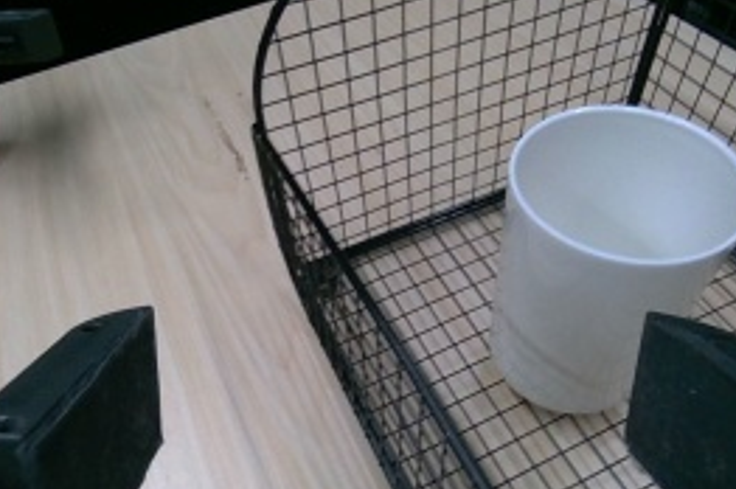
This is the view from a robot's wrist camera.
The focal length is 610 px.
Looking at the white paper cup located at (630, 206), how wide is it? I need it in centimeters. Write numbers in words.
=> seven centimetres
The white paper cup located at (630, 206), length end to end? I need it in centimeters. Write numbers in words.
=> eleven centimetres
